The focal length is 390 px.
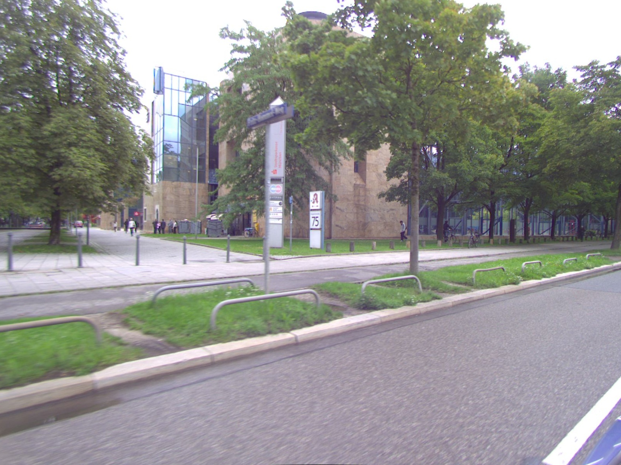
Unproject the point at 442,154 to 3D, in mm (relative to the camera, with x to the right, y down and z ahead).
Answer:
(8340, -4743, 23968)

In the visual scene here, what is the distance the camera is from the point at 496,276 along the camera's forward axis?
9.97 meters

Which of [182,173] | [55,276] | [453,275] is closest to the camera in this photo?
[55,276]

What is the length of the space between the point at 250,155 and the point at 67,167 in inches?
408

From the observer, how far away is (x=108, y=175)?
57.4ft

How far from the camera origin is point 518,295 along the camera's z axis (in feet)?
28.7

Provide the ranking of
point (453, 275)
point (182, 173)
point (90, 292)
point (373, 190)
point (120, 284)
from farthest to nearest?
point (182, 173) > point (373, 190) > point (453, 275) > point (120, 284) > point (90, 292)

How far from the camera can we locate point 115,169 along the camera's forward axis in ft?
60.4

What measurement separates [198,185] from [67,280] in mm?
41983

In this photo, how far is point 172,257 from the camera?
15.0 m

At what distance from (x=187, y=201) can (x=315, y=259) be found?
1468 inches

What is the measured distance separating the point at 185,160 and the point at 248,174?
80.8ft

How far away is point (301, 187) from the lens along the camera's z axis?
89.7 ft

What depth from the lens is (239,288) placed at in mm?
6877

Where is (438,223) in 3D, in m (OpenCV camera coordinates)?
(8.55, -0.55, 25.36)

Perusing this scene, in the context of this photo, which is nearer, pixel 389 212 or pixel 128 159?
pixel 128 159

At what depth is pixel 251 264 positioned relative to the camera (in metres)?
12.0

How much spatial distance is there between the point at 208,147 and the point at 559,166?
39.0 metres

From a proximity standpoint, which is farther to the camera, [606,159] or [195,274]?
[606,159]

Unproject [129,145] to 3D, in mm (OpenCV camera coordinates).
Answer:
(-9059, -4231, 19553)

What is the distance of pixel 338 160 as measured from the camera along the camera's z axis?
28.0 meters

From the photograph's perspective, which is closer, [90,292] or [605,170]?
[90,292]

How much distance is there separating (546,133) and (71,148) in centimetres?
2581
